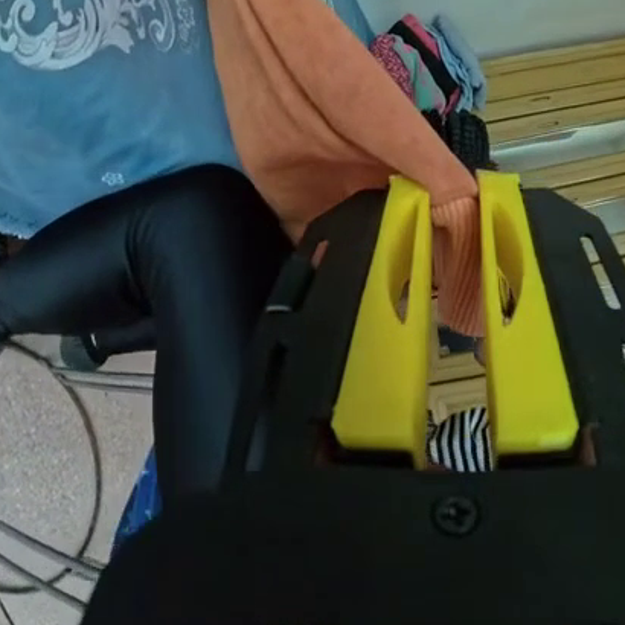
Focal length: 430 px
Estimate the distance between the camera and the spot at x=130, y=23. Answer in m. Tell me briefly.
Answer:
Somewhere near 0.34 m.
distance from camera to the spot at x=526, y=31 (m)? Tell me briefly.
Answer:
Around 1.55 m.
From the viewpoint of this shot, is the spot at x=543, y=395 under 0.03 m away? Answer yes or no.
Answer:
No.
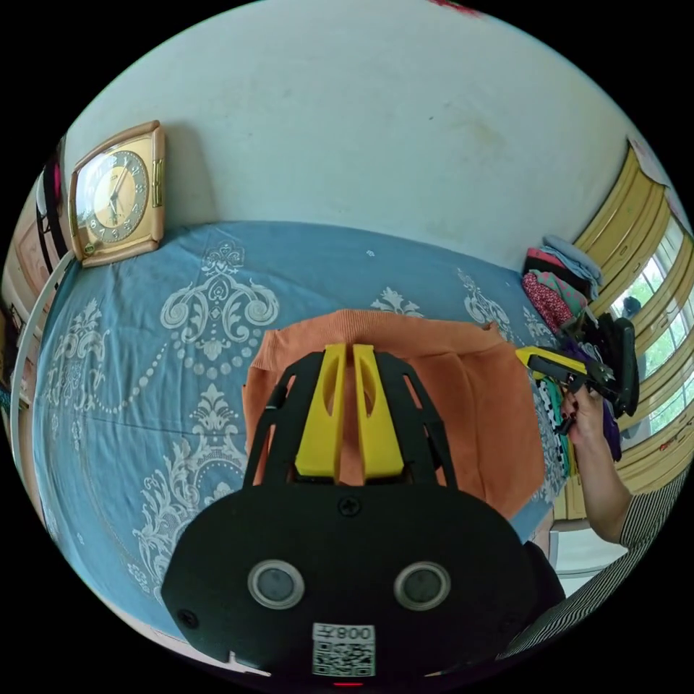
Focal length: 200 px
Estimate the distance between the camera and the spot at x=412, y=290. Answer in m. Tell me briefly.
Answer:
Somewhere near 0.52 m.
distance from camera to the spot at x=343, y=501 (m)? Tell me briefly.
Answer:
Around 0.05 m.
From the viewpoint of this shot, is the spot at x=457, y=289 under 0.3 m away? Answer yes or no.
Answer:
No.
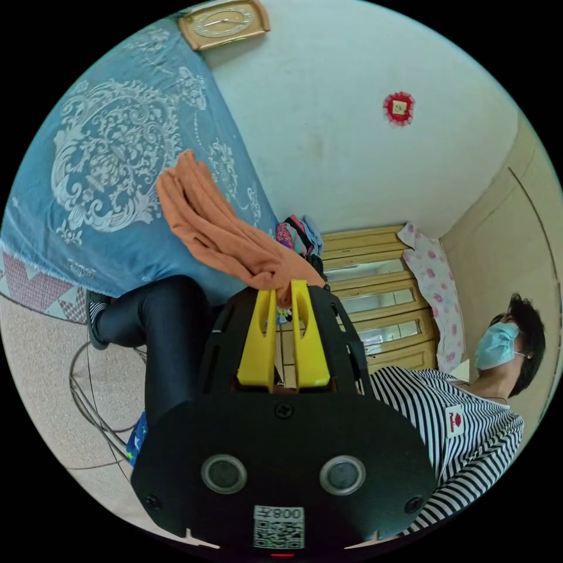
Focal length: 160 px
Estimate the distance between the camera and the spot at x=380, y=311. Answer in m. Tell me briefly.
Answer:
Somewhere near 1.67 m.
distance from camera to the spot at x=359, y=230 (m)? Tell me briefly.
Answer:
Around 1.94 m.
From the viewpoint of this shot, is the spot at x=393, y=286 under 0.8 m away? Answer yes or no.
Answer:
No.
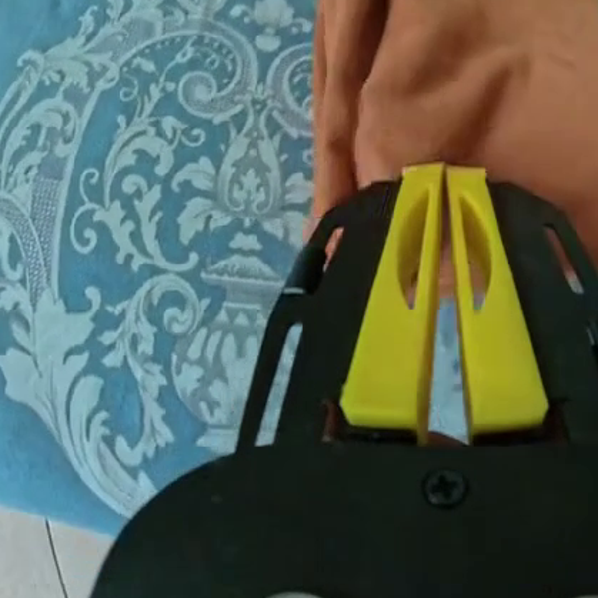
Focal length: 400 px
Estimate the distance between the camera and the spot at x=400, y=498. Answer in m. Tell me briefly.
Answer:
Somewhere near 0.05 m.
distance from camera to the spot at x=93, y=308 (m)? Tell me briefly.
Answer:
Around 0.23 m.
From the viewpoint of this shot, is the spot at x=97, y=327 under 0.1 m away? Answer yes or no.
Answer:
No.
